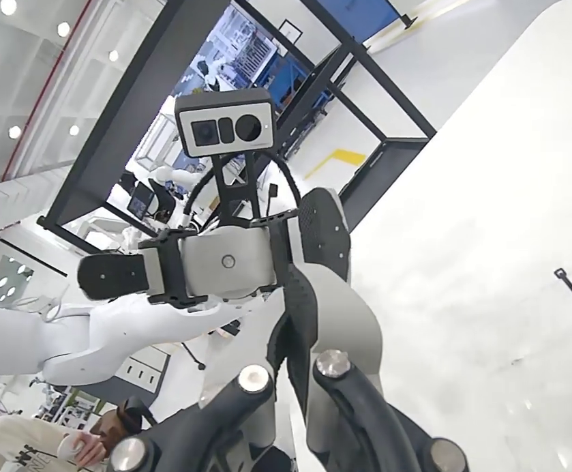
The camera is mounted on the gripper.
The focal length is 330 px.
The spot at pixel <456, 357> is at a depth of 9.2in.
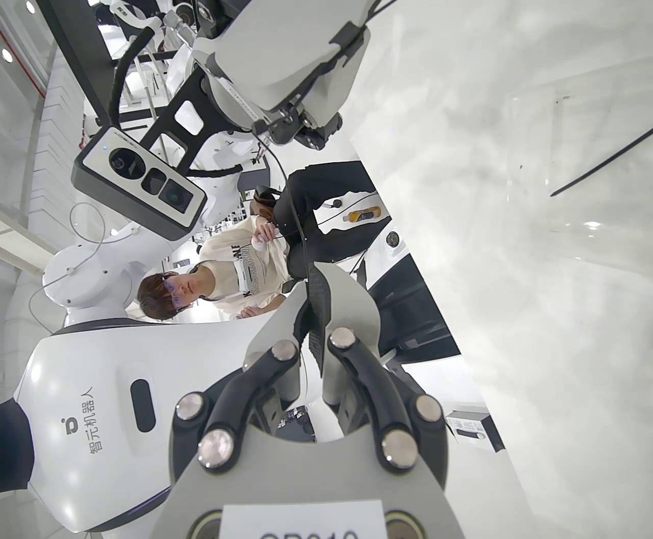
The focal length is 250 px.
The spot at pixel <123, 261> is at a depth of 17.1in.
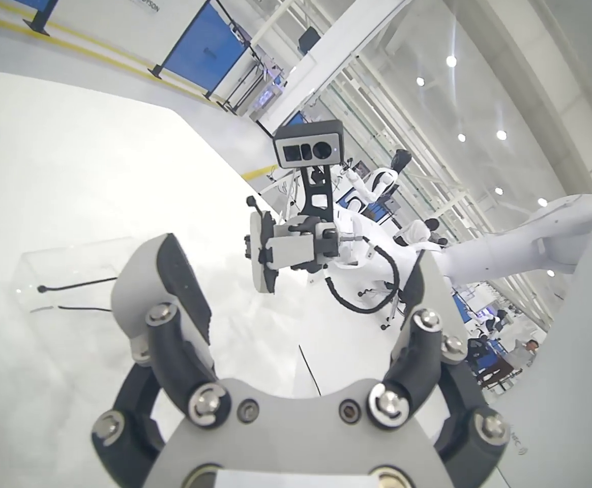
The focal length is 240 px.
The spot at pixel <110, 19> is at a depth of 73.7in.
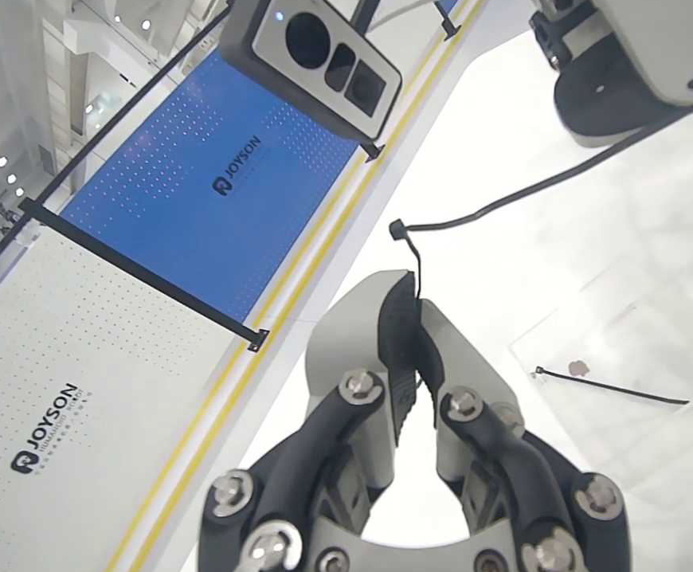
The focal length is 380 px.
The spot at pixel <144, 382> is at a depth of 77.2in.
